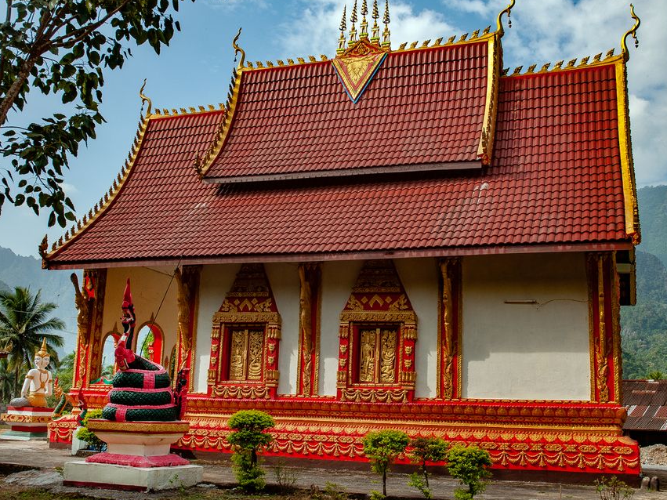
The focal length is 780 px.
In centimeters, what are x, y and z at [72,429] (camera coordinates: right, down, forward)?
(-457, 314, 1369)

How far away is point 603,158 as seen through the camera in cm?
1195

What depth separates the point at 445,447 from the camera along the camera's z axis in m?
8.37

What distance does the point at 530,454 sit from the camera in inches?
425

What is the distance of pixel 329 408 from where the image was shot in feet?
39.5

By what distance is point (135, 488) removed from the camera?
26.4 ft

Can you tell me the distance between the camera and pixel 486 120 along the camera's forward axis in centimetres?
1266

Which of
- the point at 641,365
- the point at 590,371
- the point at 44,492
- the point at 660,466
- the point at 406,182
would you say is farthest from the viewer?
the point at 641,365

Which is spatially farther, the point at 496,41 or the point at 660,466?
the point at 660,466

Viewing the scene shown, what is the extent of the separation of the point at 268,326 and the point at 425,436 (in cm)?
319

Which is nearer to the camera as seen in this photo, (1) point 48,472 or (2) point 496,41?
(1) point 48,472

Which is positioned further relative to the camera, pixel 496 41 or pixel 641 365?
pixel 641 365

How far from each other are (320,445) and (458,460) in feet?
14.3

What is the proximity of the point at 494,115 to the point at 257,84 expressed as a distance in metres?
4.89

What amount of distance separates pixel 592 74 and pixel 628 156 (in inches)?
78.9

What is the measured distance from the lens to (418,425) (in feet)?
37.9

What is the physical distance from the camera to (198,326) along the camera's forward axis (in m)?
13.3

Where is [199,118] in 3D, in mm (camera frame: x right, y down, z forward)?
(-2744, -2688, 16004)

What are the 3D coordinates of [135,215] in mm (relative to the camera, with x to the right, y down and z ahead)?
(-3642, -641, 14355)

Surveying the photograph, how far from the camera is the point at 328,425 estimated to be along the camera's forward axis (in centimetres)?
1201

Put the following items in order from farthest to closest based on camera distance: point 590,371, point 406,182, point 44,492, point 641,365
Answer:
1. point 641,365
2. point 406,182
3. point 590,371
4. point 44,492

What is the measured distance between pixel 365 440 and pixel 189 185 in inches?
301

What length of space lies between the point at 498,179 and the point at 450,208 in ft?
3.23
